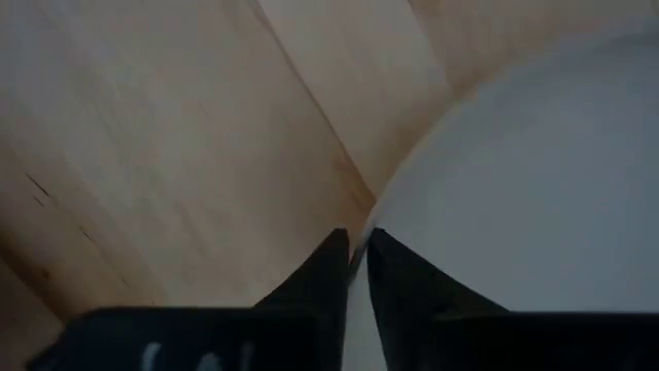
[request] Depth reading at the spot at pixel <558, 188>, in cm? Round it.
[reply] 13
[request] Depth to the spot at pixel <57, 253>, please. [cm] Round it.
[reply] 13
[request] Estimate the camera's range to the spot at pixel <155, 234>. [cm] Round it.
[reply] 13
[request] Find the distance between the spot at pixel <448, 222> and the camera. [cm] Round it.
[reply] 13
